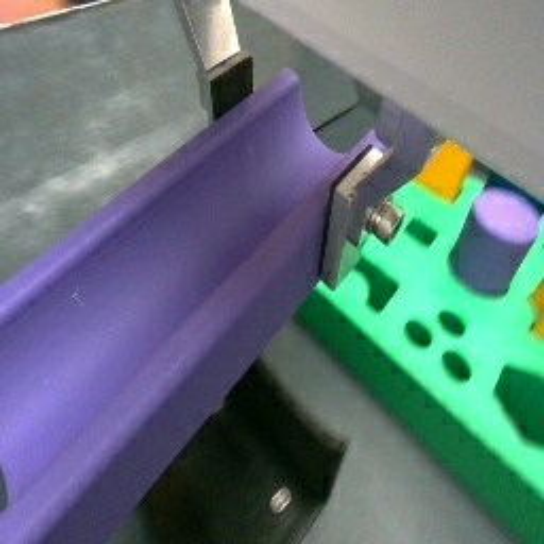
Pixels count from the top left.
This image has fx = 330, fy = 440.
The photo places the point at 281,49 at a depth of 510 millimeters.
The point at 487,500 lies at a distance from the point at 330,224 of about 222 millimeters.
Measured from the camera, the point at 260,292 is 109 millimeters away.
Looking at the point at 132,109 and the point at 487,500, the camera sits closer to the point at 487,500.
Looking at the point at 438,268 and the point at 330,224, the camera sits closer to the point at 330,224.
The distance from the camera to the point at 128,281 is 124 millimeters.
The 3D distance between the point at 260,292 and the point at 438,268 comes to 253 millimeters.
